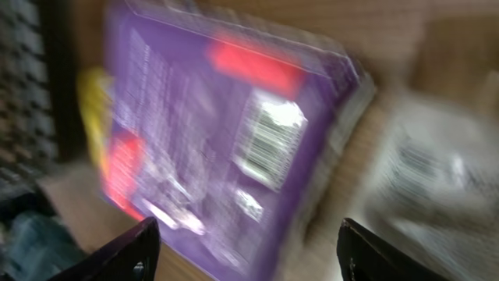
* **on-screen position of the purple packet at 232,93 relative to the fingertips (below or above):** above
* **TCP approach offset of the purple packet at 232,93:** 0.028 metres
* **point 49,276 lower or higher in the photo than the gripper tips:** lower
